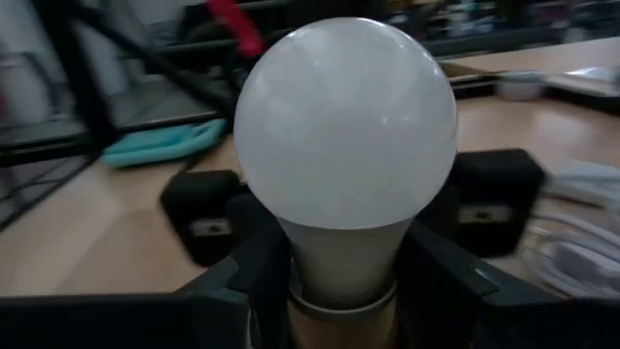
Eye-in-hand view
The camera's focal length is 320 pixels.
Point (x=62, y=39) — depth?
43.8 centimeters or so.
Which is further off, point (x=11, y=279) or point (x=320, y=265)?
Point (x=11, y=279) is the more distant one.
Tell me which of point (x=348, y=160) and point (x=491, y=146) is more distant from the lens.
Point (x=491, y=146) is more distant.
